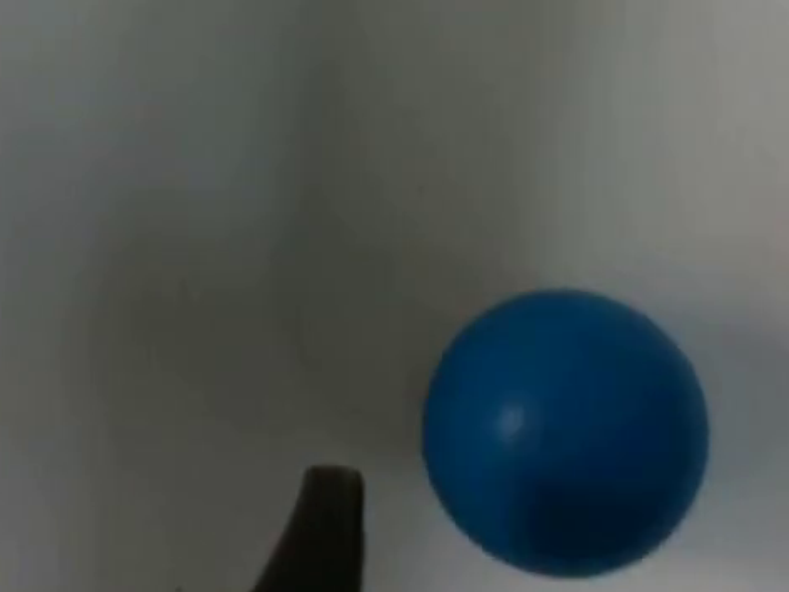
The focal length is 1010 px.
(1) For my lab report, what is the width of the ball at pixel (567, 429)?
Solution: Best guess: 4 cm.
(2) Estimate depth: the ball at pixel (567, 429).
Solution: Its depth is about 15 cm.
